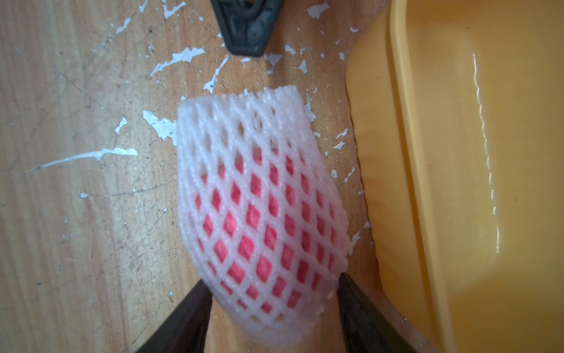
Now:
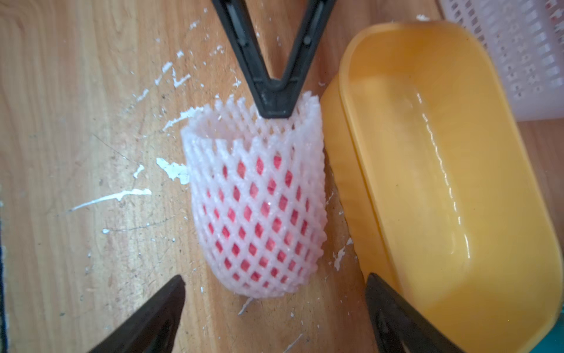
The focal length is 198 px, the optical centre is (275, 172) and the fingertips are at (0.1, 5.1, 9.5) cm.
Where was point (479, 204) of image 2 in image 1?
[525, 195]
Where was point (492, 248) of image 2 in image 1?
[528, 244]
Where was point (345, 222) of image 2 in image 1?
[364, 204]
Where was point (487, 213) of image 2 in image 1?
[533, 206]
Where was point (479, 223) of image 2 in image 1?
[517, 216]
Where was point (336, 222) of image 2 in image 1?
[353, 203]
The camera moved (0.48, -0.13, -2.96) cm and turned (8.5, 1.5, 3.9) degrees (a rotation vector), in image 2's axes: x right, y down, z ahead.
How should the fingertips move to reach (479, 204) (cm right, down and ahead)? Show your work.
In image 1: (525, 195)
Lens distortion: small
With the camera's turn undone = (525, 195) rotated by (-8.5, -1.5, -3.9) degrees = (519, 207)
Parallax in x = 519 − 479 = 40 px
Pixels from centre = 519 − 275 = 244 px
Depth = (focal length × move right − pixels from centre × move ahead) ÷ parallax = (198 × 0.48 − 244 × (-2.96)) ÷ 40 = (95.04 − (-722.24)) ÷ 40 = 817.28 ÷ 40 = 20.4 cm
Right of the camera ≈ 21.1 cm
Down from the camera ≈ 3.1 cm
From the fingertips = (right, down, depth) − fingertips = (21.1, 3.1, 20.4) − (0.1, 5.1, 9.5) = (21.0, -2.0, 10.9) cm
Between the fingers? no
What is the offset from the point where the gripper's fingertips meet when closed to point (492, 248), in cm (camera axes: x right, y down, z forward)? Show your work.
In image 1: (528, 244)
Lens distortion: small
With the camera's turn undone = (528, 244) rotated by (-8.5, -1.5, -3.9) degrees = (535, 258)
Parallax in x = 535 − 492 = 43 px
Pixels from centre = 535 − 275 = 260 px
Depth = (focal length × move right − pixels from centre × move ahead) ÷ parallax = (198 × 0.48 − 260 × (-2.96)) ÷ 43 = (95.04 − (-769.6)) ÷ 43 = 864.64 ÷ 43 = 20.1 cm
Right of the camera ≈ 22.1 cm
Down from the camera ≈ 7.3 cm
From the fingertips = (right, down, depth) − fingertips = (22.1, 7.3, 20.1) − (0.1, 5.1, 9.5) = (22.0, 2.2, 10.6) cm
Between the fingers? no
